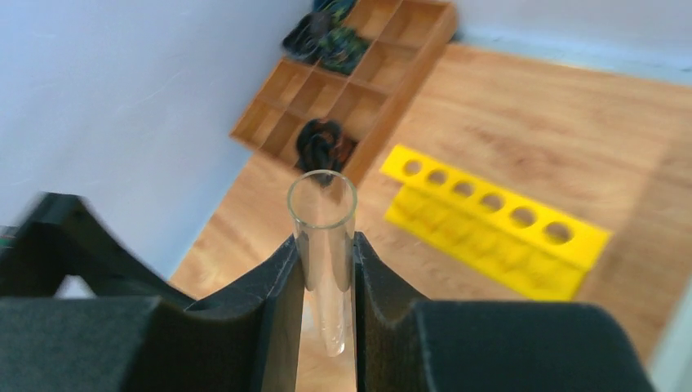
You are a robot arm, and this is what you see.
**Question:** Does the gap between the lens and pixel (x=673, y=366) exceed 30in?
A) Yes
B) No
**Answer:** B) No

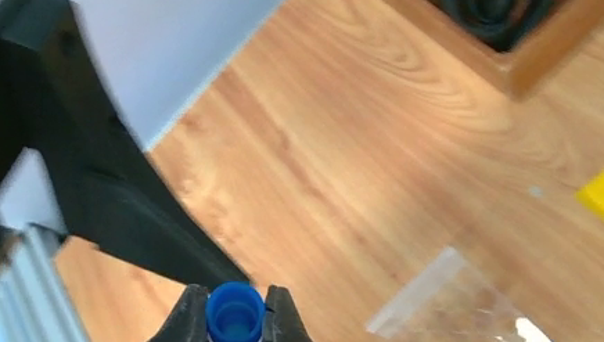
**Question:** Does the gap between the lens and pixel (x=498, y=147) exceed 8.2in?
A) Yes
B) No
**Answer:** A) Yes

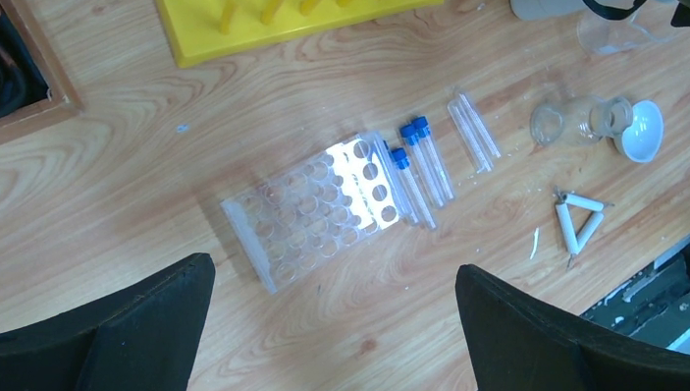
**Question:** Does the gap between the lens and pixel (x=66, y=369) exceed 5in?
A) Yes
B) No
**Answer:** B) No

